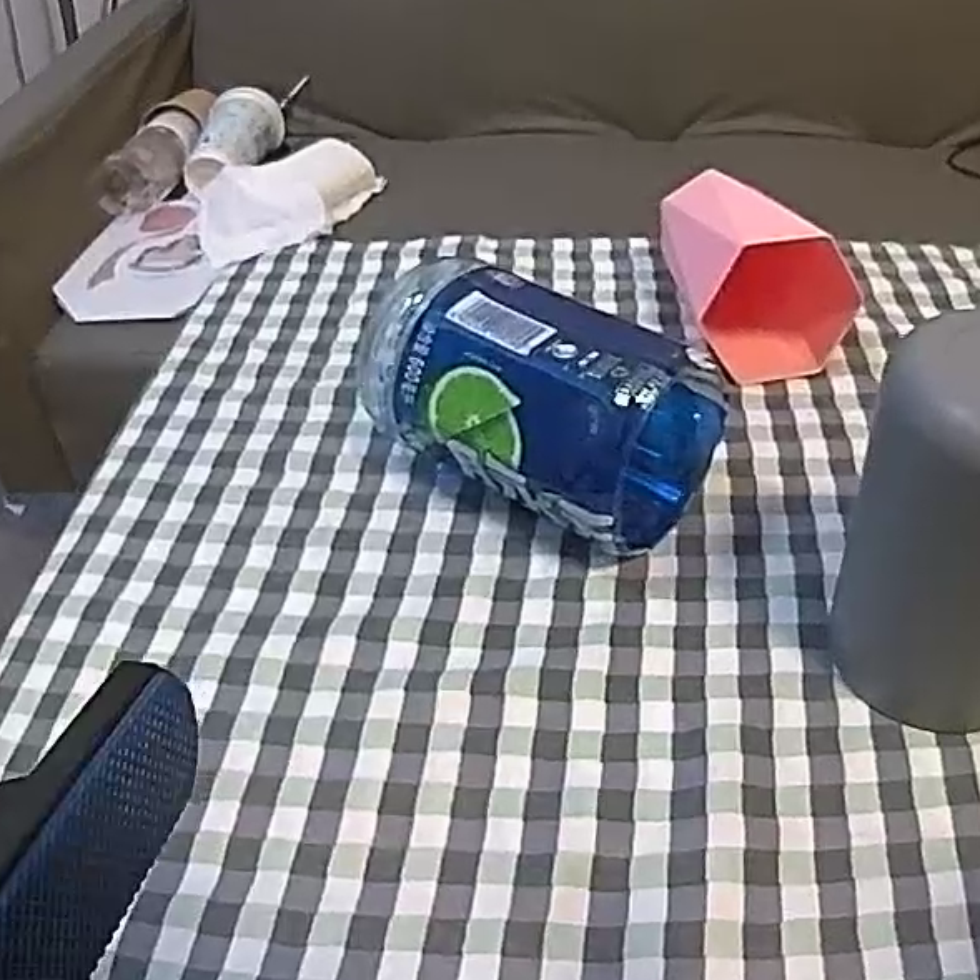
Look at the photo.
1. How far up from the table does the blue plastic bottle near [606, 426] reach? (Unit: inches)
About 2.6 inches
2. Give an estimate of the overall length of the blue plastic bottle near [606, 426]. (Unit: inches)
About 4.8 inches
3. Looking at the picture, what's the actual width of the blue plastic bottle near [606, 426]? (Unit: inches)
About 2.5 inches
